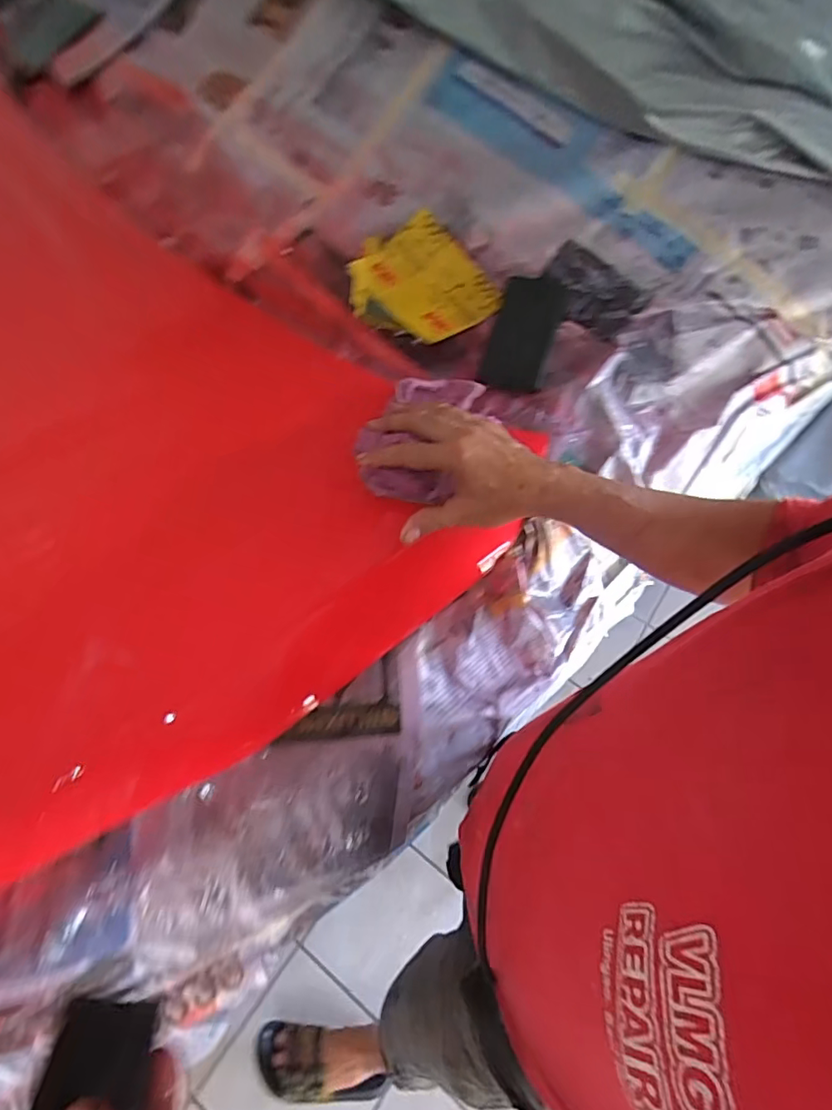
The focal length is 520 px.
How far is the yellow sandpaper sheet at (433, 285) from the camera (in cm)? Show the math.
Edges: (369, 238), (455, 336)
Physical size ≈ 14.4 cm
Size in pixels = √((455 − 369)² + (336 − 238)²) = 130 px
Depth = focal length × physical size ÷ size in pixels = 520 × 14.4 ÷ 130 = 57.6 cm
